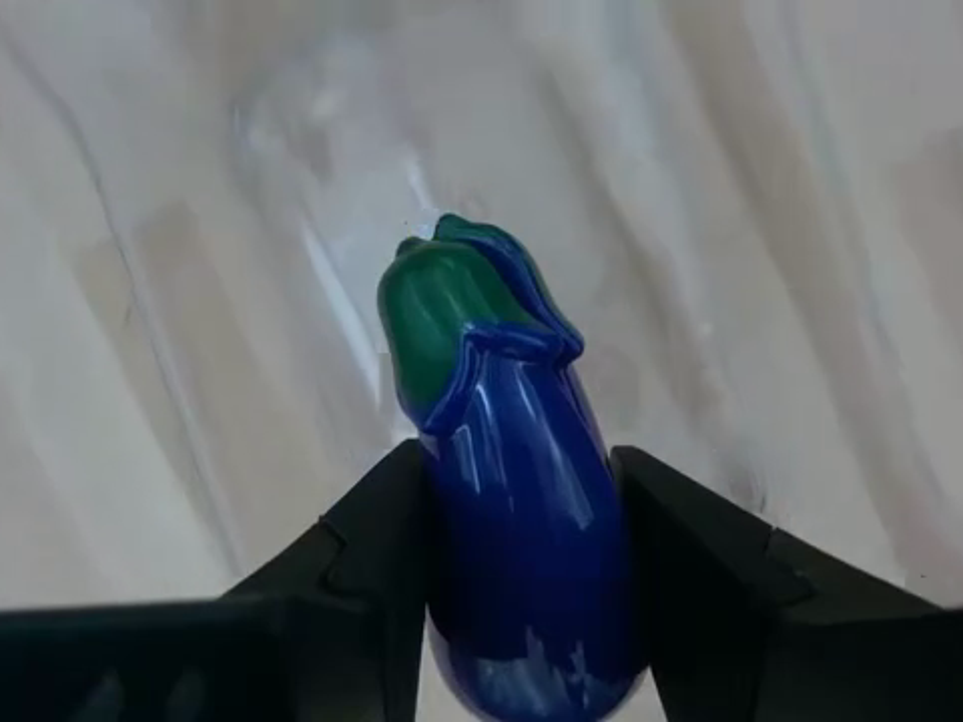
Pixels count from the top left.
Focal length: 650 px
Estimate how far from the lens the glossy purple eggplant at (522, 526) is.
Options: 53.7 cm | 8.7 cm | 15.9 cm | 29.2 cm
8.7 cm
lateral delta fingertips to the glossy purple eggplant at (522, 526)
0.4 cm left
